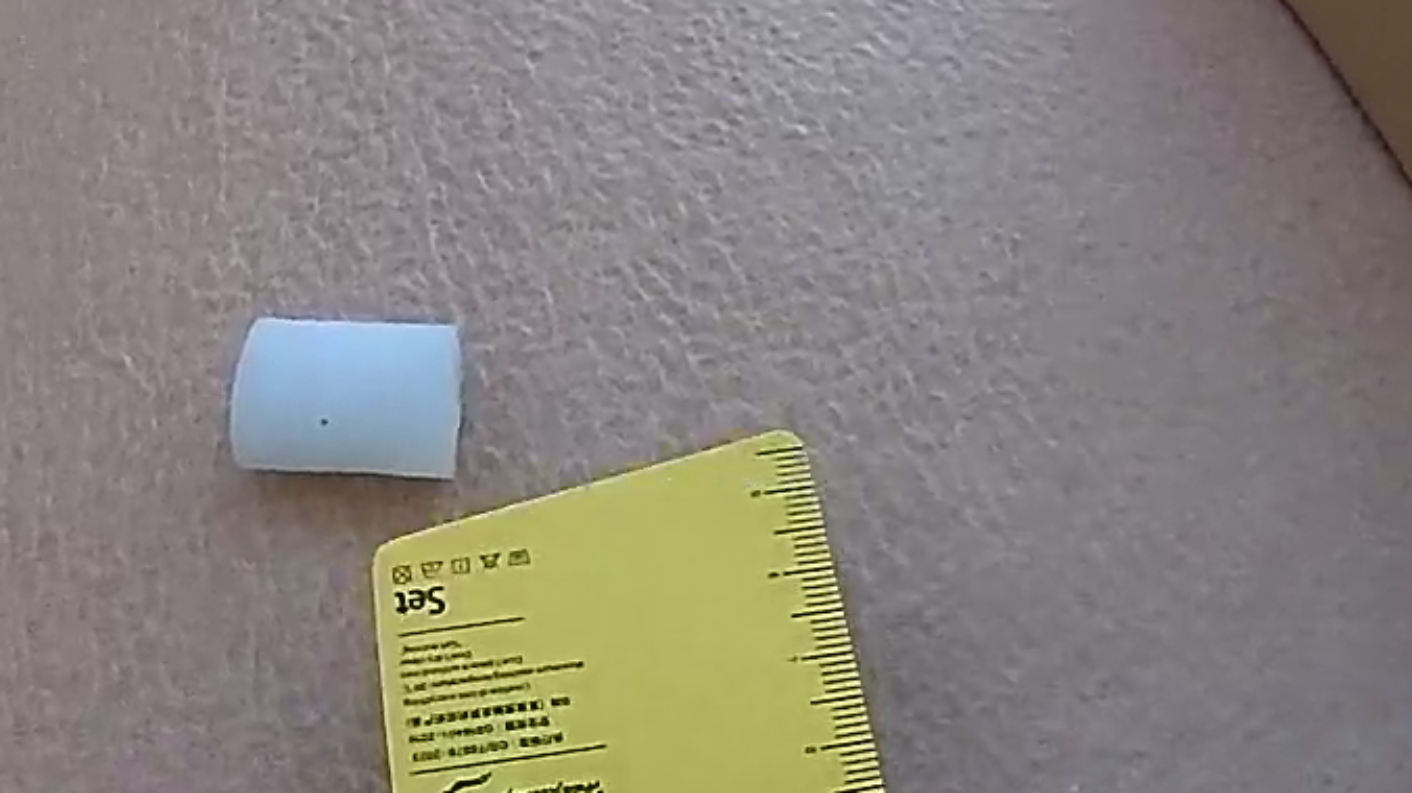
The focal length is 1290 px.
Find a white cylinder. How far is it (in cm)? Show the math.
Position in the image: (351, 393)
Edges: (229, 392), (463, 403)
Apparent size = sqrt((463 - 229)**2 + (403 - 392)**2) = 234 px
Physical size ~ 3.0 cm
Distance from the camera = focal length * physical size / apparent size = 1290 * 3.0 / 234 = 16.5 cm
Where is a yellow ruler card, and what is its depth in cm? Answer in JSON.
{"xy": [640, 771], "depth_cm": 12.8}
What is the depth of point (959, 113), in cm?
20.4
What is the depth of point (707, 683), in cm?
13.1
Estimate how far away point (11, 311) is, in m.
0.169
